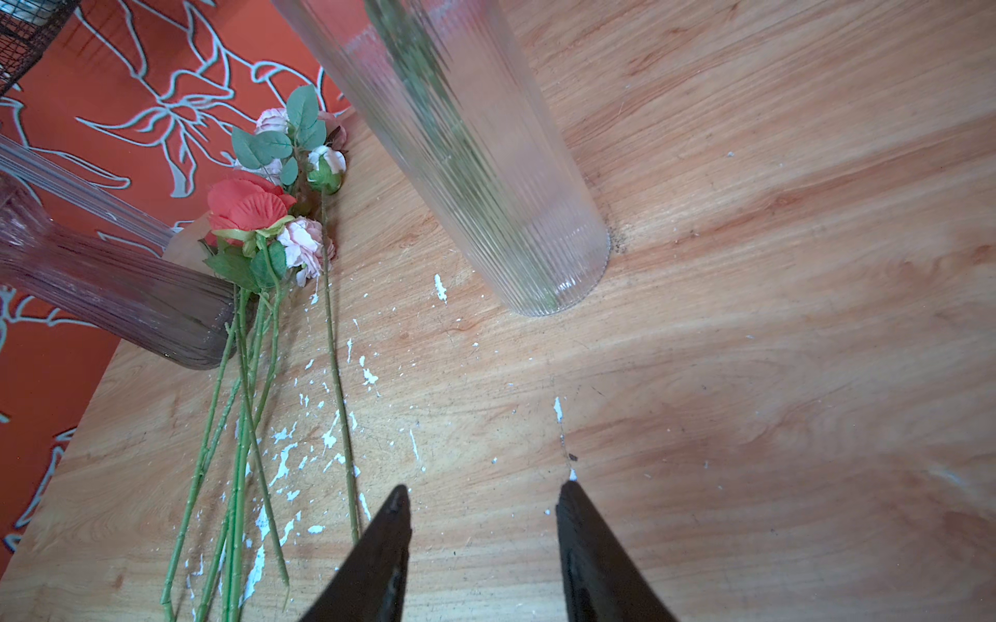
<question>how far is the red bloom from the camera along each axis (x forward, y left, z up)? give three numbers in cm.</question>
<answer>(35.5, 24.4, 9.2)</answer>
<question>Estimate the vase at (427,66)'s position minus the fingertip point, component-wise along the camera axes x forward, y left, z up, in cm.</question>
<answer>(3.4, 2.1, 13.1)</answer>
